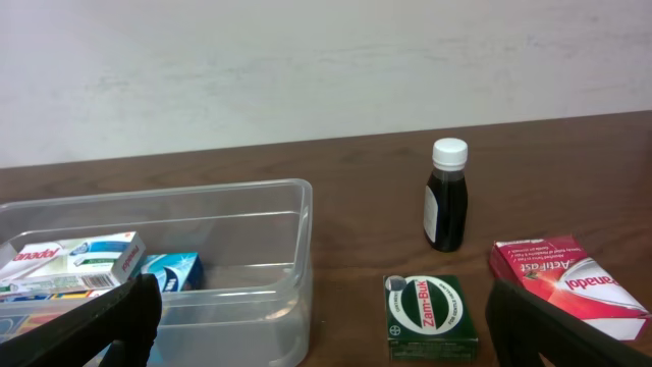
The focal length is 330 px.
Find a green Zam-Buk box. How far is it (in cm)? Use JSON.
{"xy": [431, 330], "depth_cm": 23.8}
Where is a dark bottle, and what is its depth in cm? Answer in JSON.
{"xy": [444, 208], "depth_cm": 31.2}
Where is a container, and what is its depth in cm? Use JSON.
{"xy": [234, 324], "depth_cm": 20.4}
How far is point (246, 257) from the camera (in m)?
0.343
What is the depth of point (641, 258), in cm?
30.3
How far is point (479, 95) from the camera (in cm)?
56.2
